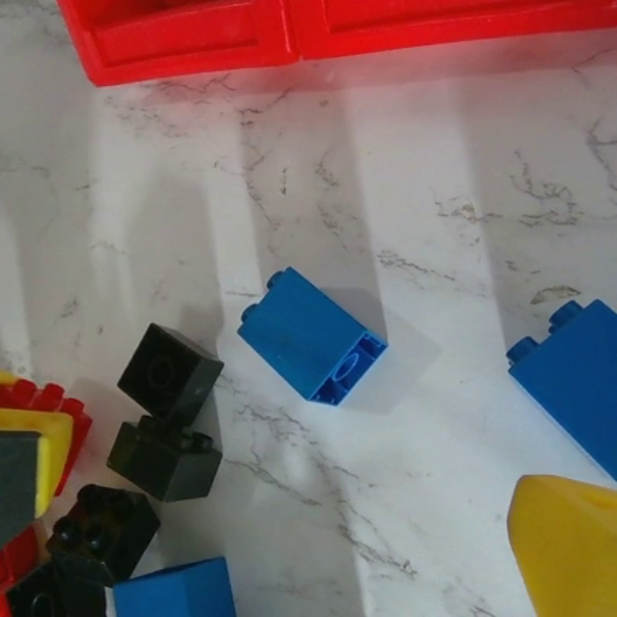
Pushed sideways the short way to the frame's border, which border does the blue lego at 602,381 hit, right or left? right
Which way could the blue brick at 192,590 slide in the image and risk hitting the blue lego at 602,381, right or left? right
